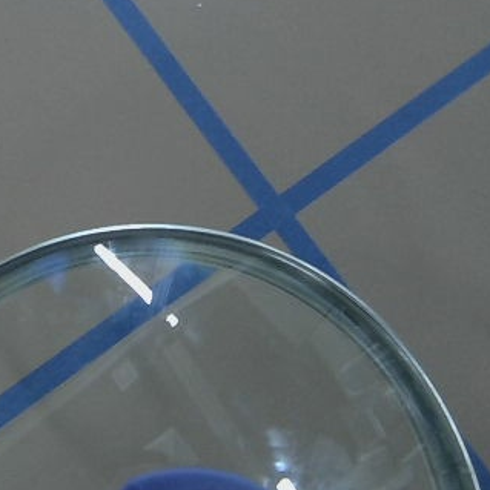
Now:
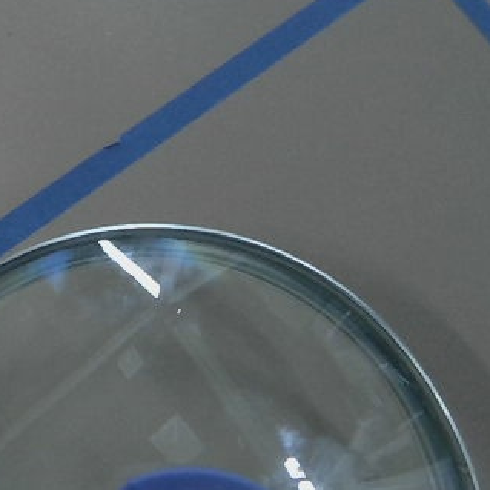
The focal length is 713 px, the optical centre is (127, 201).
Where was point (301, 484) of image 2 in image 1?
out of view
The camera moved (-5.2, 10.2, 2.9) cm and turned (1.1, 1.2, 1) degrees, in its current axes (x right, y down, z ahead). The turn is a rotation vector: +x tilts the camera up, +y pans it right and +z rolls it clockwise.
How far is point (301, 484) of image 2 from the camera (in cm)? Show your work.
In image 1: out of view, so can't triangulate
Depth by eye ≈ 21.3 cm
